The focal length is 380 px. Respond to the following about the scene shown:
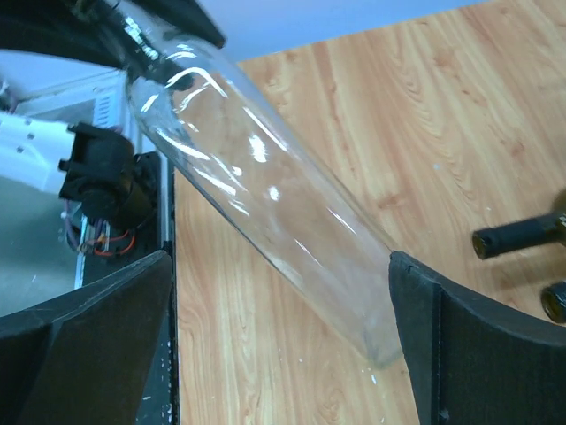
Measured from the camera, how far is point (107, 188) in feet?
1.384

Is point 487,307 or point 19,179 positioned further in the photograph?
point 19,179

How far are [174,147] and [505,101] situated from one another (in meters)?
0.504

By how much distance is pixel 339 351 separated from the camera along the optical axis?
41.1cm

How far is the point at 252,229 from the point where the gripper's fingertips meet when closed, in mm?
45

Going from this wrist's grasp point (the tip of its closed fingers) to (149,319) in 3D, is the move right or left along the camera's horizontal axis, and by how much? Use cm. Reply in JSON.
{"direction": "left", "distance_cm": 4.3}

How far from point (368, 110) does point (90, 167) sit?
14.68 inches

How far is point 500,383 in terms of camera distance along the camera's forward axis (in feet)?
0.222

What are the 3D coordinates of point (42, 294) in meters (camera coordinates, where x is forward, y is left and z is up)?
(0.508, 0.317, -0.108)

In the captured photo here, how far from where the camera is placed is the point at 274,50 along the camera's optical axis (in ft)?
2.233

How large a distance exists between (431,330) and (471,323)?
2.4 cm

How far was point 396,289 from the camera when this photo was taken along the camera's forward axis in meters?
0.138

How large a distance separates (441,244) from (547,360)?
0.415 m

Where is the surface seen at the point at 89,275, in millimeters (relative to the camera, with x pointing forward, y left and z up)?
(505, 253, -83)

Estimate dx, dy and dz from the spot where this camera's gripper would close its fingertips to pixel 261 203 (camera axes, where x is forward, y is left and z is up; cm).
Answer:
(3.9, 0.9, 2.3)

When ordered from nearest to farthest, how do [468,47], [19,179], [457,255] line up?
[19,179]
[457,255]
[468,47]

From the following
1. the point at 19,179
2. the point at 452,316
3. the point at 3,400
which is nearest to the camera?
the point at 3,400

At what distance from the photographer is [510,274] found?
41.3 cm

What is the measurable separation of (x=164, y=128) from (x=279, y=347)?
0.310m

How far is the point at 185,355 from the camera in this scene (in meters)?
0.440

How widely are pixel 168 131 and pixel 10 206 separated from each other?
0.541m

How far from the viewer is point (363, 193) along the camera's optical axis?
49.2cm

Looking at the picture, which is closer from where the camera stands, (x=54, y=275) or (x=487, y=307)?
(x=487, y=307)

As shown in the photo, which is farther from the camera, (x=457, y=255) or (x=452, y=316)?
(x=457, y=255)

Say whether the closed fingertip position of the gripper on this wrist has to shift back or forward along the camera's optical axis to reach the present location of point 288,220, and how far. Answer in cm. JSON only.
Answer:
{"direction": "forward", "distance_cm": 4.0}

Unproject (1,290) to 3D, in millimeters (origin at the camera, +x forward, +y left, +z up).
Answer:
(522, 380, -106)

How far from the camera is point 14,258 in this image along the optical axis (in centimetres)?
54.2
